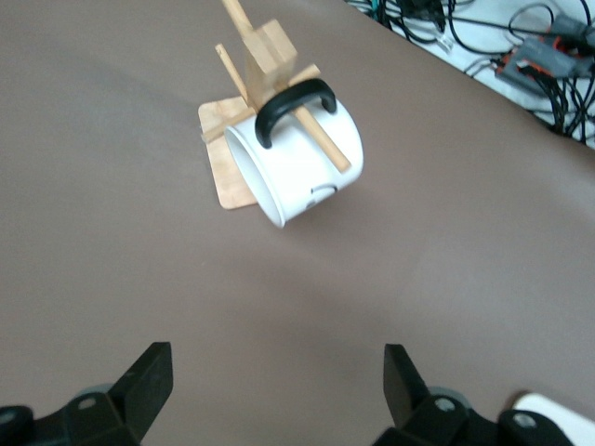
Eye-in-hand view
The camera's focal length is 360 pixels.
**Question:** Taking the spot at pixel column 239, row 127 as the closer one, how much farther is the spot at pixel column 54, row 50? Answer in centimeters.
**Answer:** 23.6 cm.

**Question:** In the actual world, the spot at pixel column 439, row 91 is how far from the spot at pixel column 405, row 156? Answer in centimeters.
**Answer:** 12.1 cm.

**Question:** At which pixel can you see the cup, and how far away, in centimeters?
**Answer:** column 298, row 159, 27.2 cm

